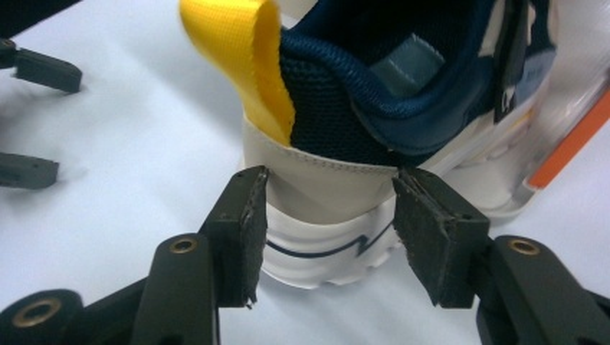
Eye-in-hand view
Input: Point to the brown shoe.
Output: not in view
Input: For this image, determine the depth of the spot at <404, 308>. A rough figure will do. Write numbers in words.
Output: one hundred forty millimetres
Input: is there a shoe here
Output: yes
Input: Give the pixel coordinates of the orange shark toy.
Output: orange shark toy not found
